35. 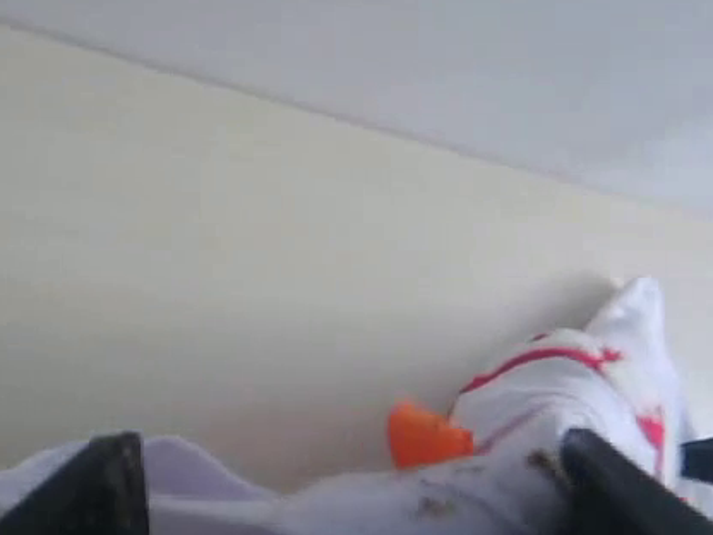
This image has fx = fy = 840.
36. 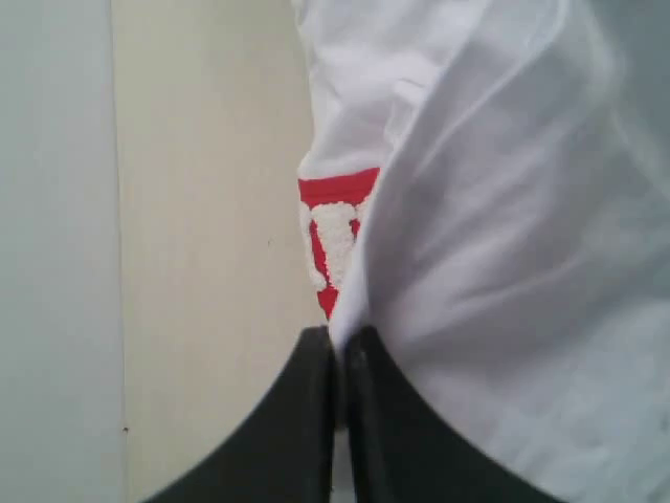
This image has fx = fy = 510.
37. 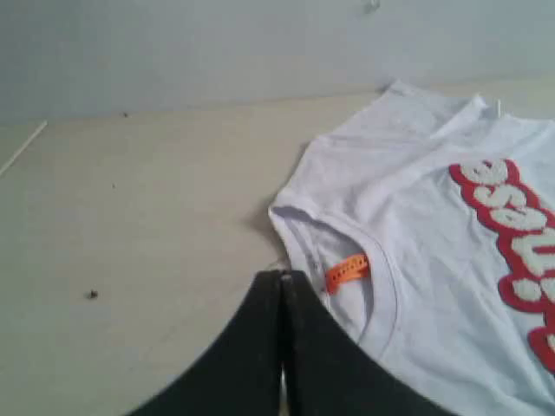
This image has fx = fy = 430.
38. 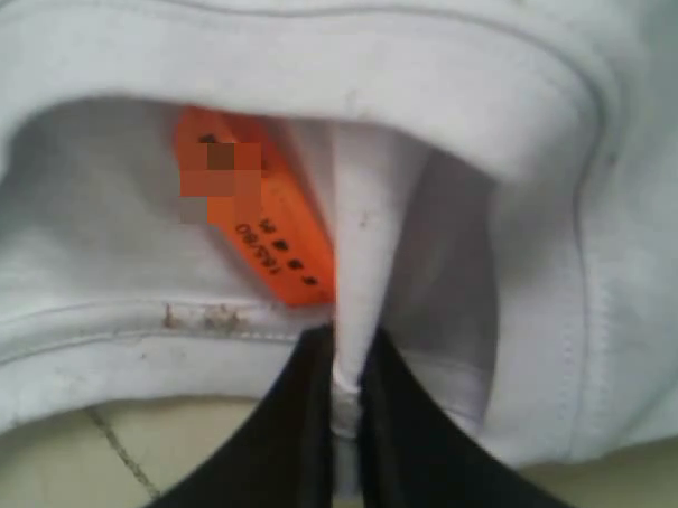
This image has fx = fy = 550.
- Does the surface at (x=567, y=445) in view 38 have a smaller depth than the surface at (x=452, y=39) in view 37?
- yes
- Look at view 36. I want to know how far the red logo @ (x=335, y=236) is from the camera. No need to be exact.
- roughly 233 mm
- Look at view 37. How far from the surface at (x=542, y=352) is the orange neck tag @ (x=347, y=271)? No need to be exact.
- roughly 142 mm
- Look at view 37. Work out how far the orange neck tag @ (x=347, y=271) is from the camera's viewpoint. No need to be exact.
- roughly 353 mm
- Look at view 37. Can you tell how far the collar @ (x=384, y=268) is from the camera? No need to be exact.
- roughly 359 mm
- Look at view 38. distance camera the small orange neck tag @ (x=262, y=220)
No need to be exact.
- roughly 107 mm
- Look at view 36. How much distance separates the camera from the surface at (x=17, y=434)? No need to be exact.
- roughly 505 mm
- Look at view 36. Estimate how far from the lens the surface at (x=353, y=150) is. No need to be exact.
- roughly 220 mm
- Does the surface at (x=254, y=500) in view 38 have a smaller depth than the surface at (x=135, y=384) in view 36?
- yes
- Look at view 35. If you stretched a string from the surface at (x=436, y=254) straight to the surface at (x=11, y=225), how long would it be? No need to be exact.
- roughly 287 mm
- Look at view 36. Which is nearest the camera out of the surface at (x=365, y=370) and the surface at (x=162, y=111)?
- the surface at (x=365, y=370)
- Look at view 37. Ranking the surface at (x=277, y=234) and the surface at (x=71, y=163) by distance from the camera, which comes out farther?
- the surface at (x=71, y=163)
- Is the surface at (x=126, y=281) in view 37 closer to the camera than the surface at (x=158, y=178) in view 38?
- no
